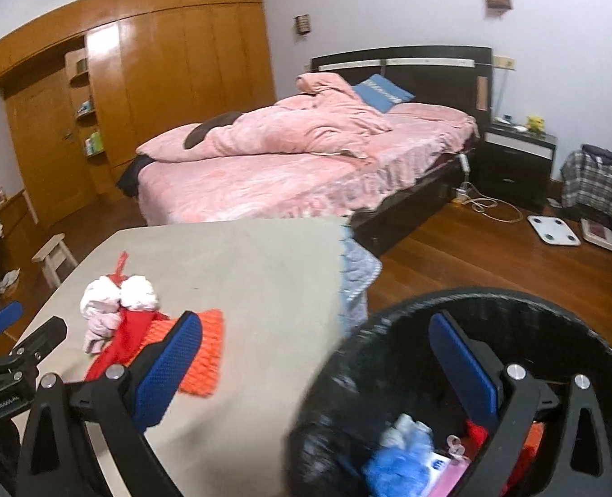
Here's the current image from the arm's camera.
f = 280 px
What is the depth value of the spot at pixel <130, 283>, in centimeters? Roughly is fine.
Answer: 32 cm
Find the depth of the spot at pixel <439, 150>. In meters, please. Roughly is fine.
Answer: 1.28 m
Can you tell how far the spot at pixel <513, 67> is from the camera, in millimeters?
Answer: 1177 mm
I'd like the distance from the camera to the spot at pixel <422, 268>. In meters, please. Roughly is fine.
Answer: 1.09 m
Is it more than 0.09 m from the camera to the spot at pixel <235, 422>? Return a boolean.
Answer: true
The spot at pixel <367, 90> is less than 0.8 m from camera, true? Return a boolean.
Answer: false
